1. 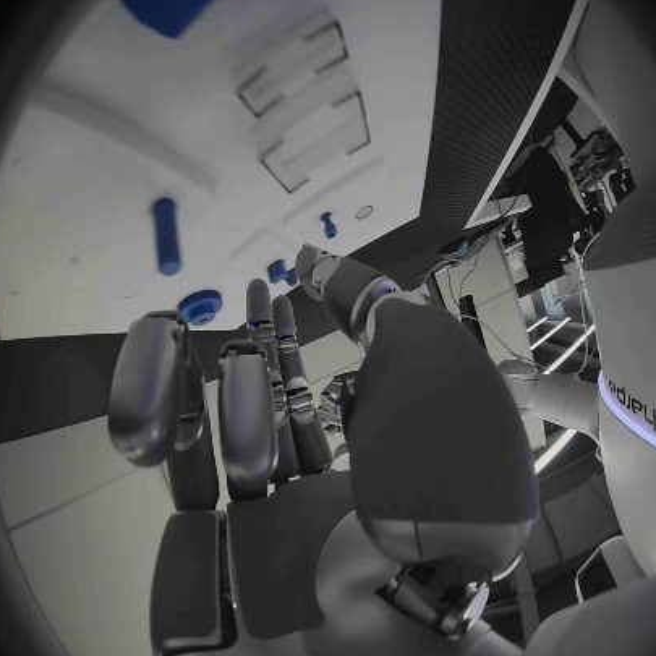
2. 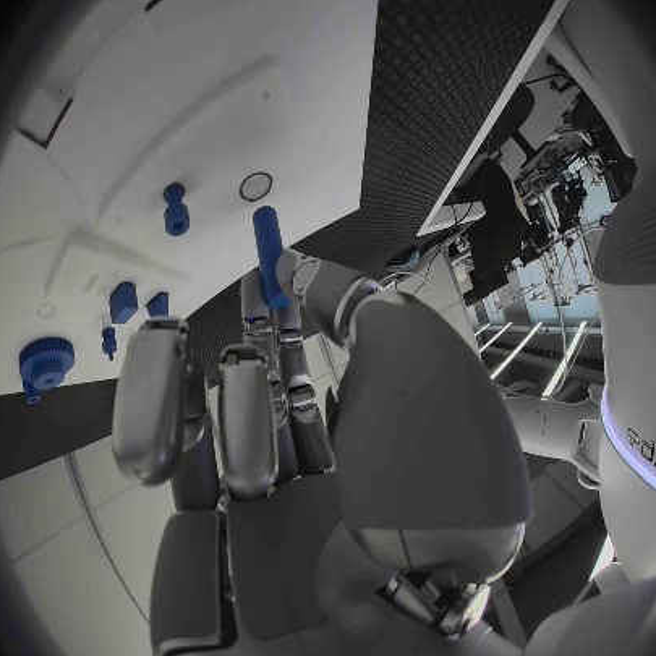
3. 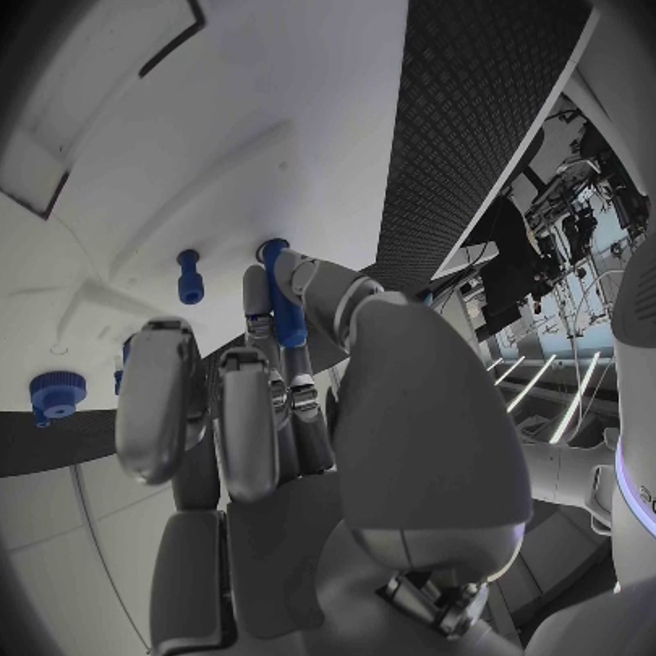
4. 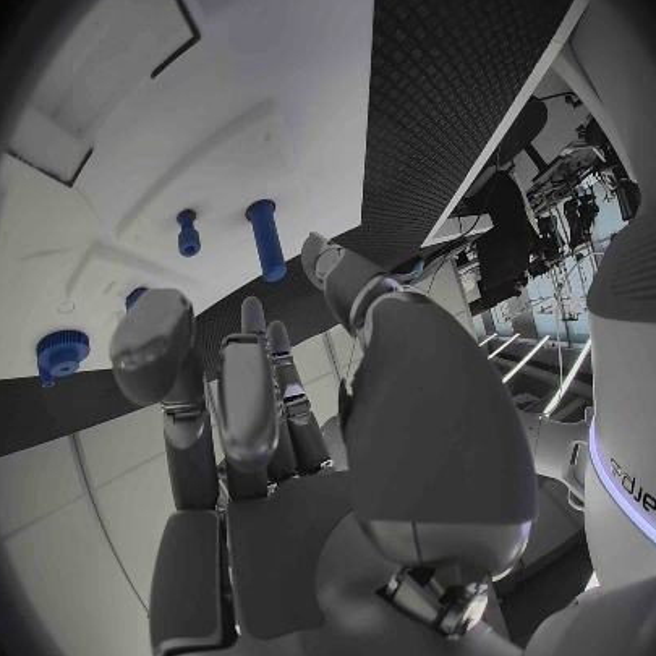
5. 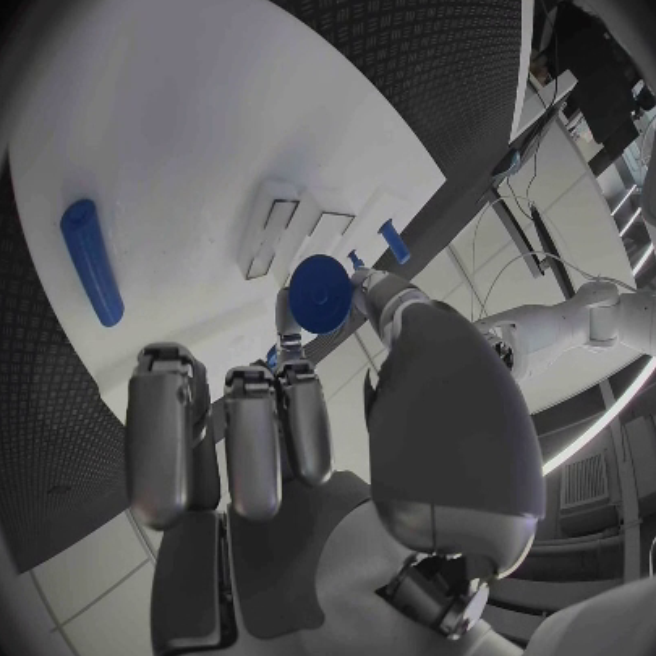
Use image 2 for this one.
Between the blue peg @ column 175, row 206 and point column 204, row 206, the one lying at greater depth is point column 204, row 206.
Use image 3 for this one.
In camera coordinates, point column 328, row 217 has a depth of five inches.
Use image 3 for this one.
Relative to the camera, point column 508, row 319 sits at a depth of seventy-two inches.
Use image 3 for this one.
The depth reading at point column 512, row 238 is thirty-eight inches.
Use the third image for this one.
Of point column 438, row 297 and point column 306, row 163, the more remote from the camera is point column 438, row 297.
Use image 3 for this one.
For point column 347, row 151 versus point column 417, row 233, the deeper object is point column 417, row 233.
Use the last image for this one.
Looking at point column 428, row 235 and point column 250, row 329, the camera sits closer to point column 250, row 329.
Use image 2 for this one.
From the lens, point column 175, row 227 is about four inches away.
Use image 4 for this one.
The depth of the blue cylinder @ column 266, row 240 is five inches.
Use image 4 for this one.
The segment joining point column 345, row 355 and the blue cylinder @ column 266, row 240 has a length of fifty-six inches.
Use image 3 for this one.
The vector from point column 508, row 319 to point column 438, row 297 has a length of seventy-seven inches.
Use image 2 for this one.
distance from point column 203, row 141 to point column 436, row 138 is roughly eight inches
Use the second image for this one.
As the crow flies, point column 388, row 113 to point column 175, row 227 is six inches.
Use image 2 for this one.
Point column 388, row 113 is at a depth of five inches.
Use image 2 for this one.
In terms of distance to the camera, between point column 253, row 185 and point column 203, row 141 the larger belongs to point column 253, row 185.
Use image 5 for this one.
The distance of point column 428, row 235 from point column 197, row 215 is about twenty-four inches.
